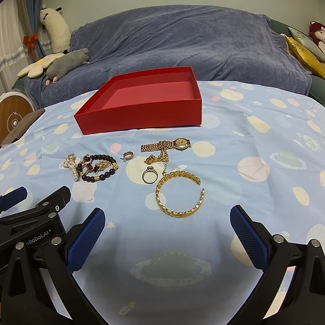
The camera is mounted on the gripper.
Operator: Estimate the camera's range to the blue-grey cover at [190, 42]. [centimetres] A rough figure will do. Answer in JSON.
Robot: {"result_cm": 90}
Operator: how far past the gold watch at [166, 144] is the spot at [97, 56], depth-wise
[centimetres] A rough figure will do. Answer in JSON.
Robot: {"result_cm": 86}
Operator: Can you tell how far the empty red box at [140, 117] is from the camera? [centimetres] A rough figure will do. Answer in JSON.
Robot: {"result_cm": 25}
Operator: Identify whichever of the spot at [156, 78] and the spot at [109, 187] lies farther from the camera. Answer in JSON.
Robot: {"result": "spot at [156, 78]"}
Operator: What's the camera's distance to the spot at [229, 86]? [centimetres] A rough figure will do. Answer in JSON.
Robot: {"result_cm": 38}
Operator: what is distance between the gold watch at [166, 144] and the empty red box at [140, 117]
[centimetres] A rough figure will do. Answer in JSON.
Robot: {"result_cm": 7}
